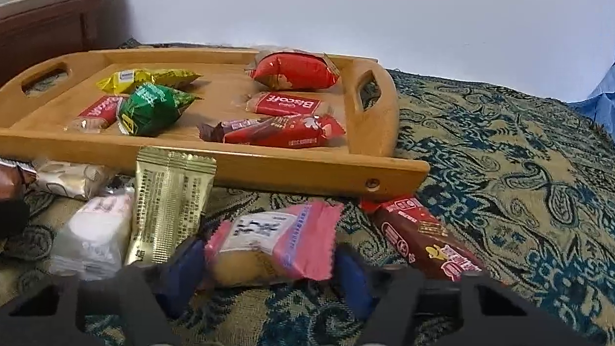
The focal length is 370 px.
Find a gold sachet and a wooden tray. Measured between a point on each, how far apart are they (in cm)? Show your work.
Gold sachet: at (173, 183), depth ≈ 17.5 cm
Wooden tray: at (7, 117), depth ≈ 27.6 cm
Difference across the image ≈ 20.3 cm
Depth difference = 27.6 − 17.5 = 10.1 cm
Distance = √(difference across the image² + depth difference²) = √(20.3² + 10.1²) = 22.7 cm
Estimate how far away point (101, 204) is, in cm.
17.1
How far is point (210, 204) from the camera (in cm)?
20.1
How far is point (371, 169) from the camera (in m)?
0.192
